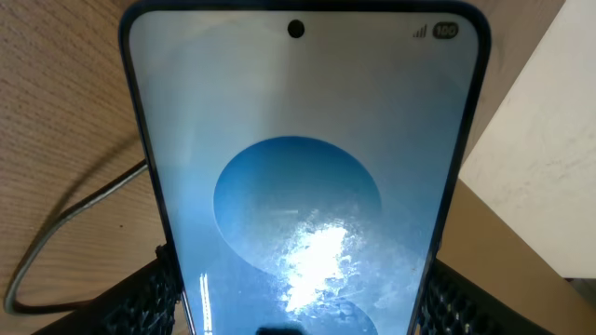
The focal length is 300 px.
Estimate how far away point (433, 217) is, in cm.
7.8
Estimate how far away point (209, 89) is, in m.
0.066
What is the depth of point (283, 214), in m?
0.079
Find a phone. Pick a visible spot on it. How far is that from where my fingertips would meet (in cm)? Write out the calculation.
Where the fingertips would meet: pixel (297, 275), depth: about 9.5 cm
Phone: pixel (304, 99), depth: about 6.6 cm
Forward = object depth - fingertip depth = 6.6 - 9.5 = -2.9 cm
Right of the fingertips: about 0.2 cm
Down from the fingertips: about -4.9 cm
Straight-line distance = sqrt(forward^2 + right^2 + down^2) = sqrt((-2.9)^2 + 0.2^2 + (-4.9)^2) = 5.7 cm
